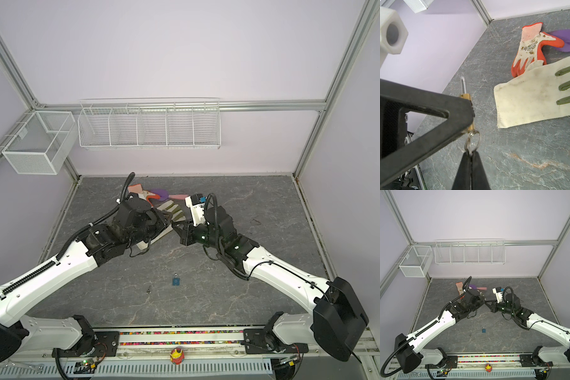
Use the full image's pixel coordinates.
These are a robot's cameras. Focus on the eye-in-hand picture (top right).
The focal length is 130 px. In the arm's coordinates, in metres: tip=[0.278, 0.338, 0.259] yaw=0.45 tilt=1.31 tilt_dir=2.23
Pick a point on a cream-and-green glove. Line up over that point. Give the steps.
Cream-and-green glove: at (550, 95)
Where the gripper would land: (468, 159)
Error right in the image ≈ 0.070 m
Error up in the image ≈ 0.174 m
Image right, in the arm's axes = (cos(yaw), sin(yaw)) = (cos(0.45), sin(0.45)) = (0.900, 0.435)
Image up, in the arm's axes = (-sin(yaw), cos(yaw)) = (-0.435, 0.900)
Move = error right × image right + error up × image up = 0.070 × (0.900, 0.435) + 0.174 × (-0.435, 0.900) = (-0.013, 0.187) m
Goal = tip + move = (0.278, 0.338) + (-0.013, 0.187) = (0.265, 0.525) m
Length of the move = √((-0.013)² + 0.187²) = 0.187 m
Lined up before moving (within 0.02 m)? 0.187 ≥ 0.02, so no
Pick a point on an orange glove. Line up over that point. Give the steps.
Orange glove: at (531, 46)
Where the gripper would land: (468, 159)
Error right in the image ≈ 0.085 m
Error up in the image ≈ 0.348 m
Image right, in the arm's axes = (cos(yaw), sin(yaw)) = (cos(0.45), sin(0.45)) = (0.900, 0.435)
Image up, in the arm's axes = (-sin(yaw), cos(yaw)) = (-0.435, 0.900)
Move = error right × image right + error up × image up = 0.085 × (0.900, 0.435) + 0.348 × (-0.435, 0.900) = (-0.075, 0.350) m
Goal = tip + move = (0.278, 0.338) + (-0.075, 0.350) = (0.203, 0.688) m
Length of the move = √((-0.075)² + 0.350²) = 0.358 m
Lined up before moving (within 0.02 m)? 0.358 ≥ 0.02, so no
